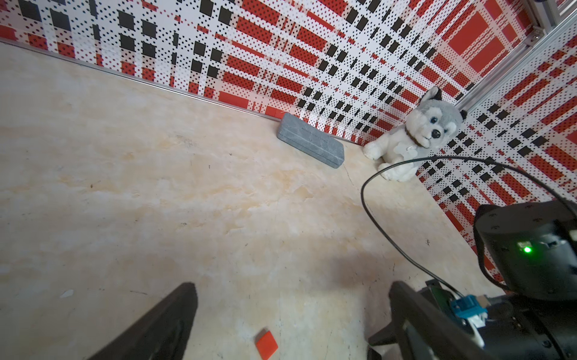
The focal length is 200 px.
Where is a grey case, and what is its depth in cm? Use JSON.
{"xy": [310, 145], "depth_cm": 44.0}
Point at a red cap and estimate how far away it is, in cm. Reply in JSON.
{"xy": [267, 344], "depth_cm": 20.2}
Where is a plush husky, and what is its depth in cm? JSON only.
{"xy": [415, 133], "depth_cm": 50.4}
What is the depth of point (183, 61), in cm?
39.9
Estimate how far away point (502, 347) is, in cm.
18.1
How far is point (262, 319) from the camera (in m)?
0.219
